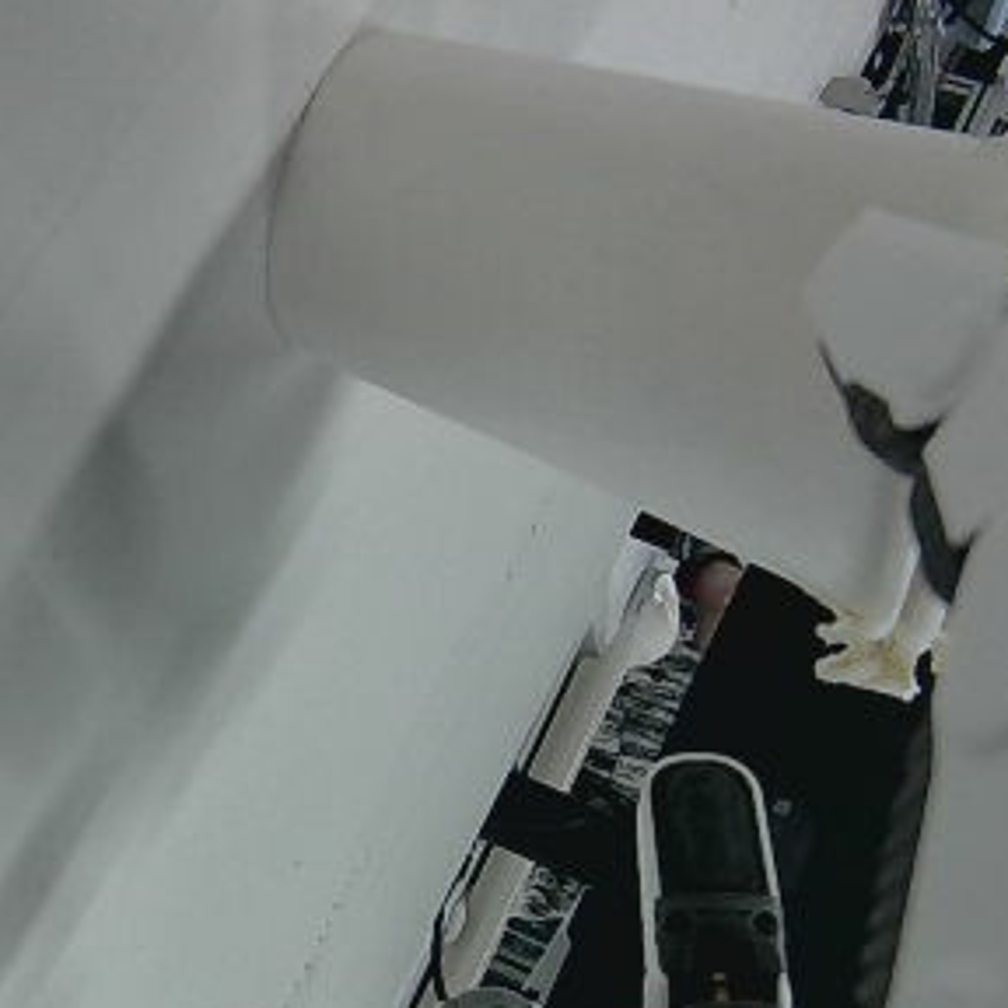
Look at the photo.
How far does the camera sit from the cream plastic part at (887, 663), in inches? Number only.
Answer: 10
